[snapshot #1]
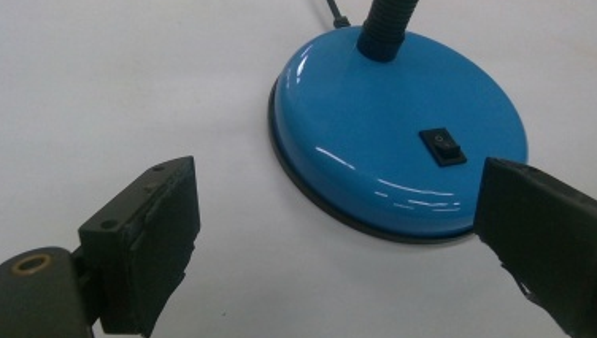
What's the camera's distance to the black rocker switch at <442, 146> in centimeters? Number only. 16.1
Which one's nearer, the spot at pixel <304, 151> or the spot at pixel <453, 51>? spot at pixel <304, 151>
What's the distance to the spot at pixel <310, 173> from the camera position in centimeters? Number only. 16.0
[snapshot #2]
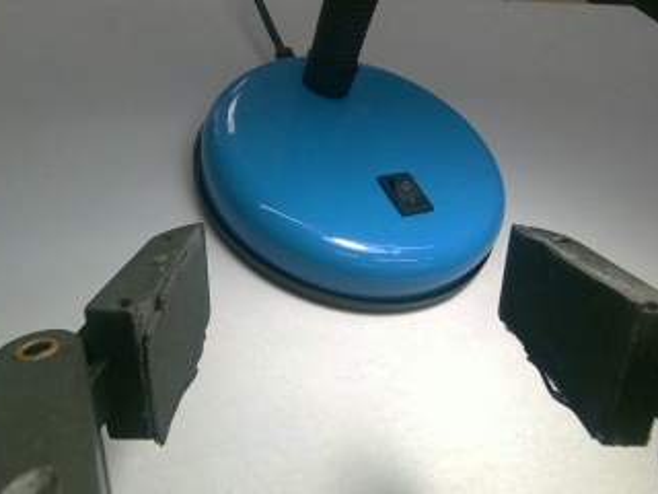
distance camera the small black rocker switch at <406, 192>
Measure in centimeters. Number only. 17.9
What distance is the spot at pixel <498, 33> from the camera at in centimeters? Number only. 36.1
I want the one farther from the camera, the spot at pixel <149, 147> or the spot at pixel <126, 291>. spot at pixel <149, 147>
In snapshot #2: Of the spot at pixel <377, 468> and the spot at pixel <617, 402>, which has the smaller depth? spot at pixel <617, 402>
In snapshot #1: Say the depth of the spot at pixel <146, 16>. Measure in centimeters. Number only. 22.8
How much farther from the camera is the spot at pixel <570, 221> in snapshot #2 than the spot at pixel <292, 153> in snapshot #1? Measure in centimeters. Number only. 7.3
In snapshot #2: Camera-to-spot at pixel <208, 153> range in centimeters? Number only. 17.6
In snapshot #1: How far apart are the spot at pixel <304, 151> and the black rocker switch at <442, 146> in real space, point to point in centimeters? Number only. 6.5
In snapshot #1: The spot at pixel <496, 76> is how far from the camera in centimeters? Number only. 24.6
